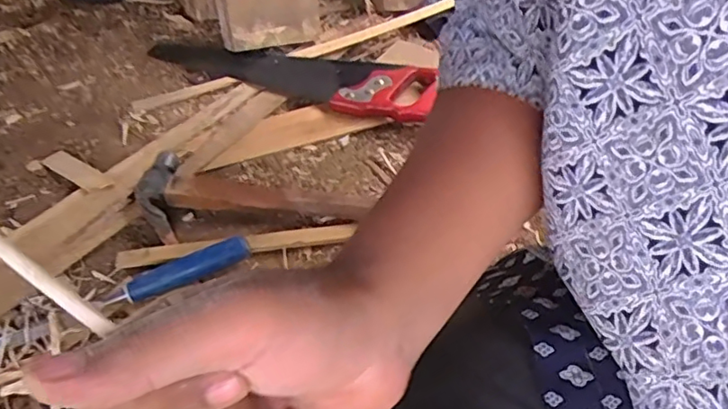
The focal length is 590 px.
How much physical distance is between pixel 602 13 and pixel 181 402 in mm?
194

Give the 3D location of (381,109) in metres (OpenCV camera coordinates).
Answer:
(0.021, -0.111, 0.686)

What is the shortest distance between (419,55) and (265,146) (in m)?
0.268

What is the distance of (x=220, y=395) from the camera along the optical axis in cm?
19.8

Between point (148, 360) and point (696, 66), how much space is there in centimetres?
20.0

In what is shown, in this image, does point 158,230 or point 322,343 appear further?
point 158,230

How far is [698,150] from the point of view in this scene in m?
0.207

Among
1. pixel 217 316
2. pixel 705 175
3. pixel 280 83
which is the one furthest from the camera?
pixel 280 83

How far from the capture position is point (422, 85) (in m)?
0.740

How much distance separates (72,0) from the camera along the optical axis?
918mm

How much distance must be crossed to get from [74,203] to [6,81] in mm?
260

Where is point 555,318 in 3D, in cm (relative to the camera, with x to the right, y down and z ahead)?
(9.6, 5.7, 29.3)

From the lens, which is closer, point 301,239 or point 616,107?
point 616,107

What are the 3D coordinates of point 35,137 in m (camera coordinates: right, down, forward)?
(-0.371, -0.077, 0.689)

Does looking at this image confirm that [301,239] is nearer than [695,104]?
No

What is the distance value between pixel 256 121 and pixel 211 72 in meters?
0.127

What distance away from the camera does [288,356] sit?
0.649 feet

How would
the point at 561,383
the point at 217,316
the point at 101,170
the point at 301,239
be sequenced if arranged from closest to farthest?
the point at 217,316
the point at 561,383
the point at 301,239
the point at 101,170

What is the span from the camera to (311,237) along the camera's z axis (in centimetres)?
58.2

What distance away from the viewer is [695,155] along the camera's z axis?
20.9 cm

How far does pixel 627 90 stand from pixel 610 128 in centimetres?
1.8

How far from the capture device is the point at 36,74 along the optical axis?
77.3cm

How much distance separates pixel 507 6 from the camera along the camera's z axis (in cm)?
29.5
